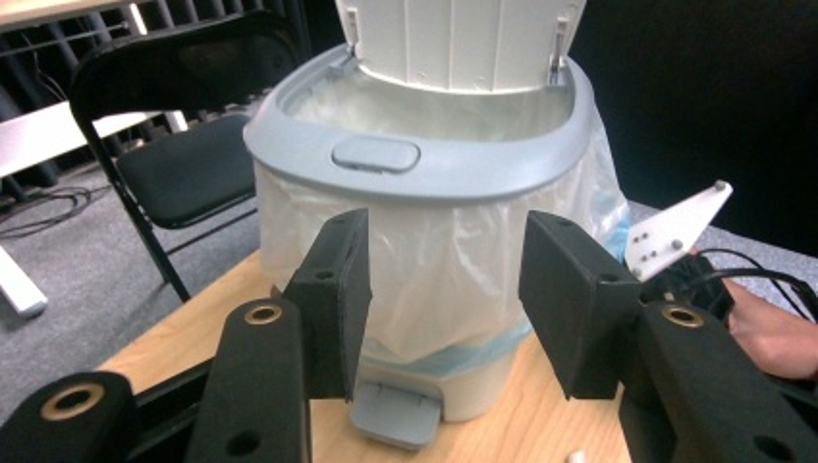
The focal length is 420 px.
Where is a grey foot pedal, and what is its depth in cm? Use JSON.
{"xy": [396, 413], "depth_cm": 32.4}
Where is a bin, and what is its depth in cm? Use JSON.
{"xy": [425, 153], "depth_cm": 19.0}
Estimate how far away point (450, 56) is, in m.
0.30
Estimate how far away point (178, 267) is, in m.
1.34
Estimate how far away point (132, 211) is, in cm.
87.5
